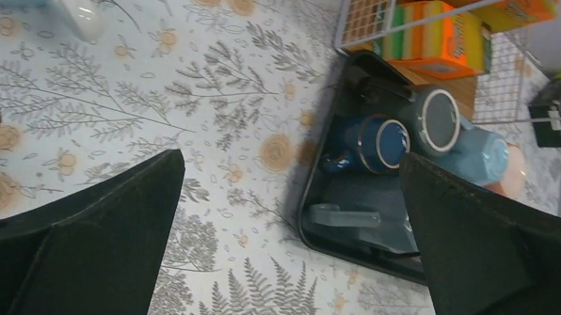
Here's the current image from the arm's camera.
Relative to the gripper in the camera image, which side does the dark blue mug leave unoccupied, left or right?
left

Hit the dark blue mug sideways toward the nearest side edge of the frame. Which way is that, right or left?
right

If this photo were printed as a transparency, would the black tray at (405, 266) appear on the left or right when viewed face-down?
left

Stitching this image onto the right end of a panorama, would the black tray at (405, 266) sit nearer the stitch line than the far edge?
no

